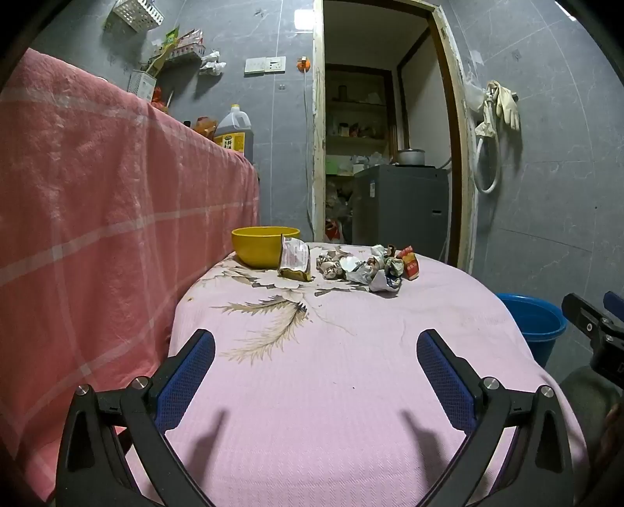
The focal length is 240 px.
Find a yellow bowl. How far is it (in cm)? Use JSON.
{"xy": [261, 246], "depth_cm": 41.8}
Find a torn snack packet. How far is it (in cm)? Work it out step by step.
Pixel: (295, 263)
Endpoints: (281, 257), (310, 261)
Apparent span = sqrt((310 - 281)**2 + (261 - 257)**2) = 29 px
Real span ~ 4.9 cm
Depth = focal length * real span / apparent span = 240 * 4.9 / 29 = 40.6 cm
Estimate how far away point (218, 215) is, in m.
0.438
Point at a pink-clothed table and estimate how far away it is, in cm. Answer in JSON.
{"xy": [320, 382], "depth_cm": 15.5}
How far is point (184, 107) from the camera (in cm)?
75.6
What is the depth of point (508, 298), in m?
0.484
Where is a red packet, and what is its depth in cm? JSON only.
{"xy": [408, 264], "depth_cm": 36.4}
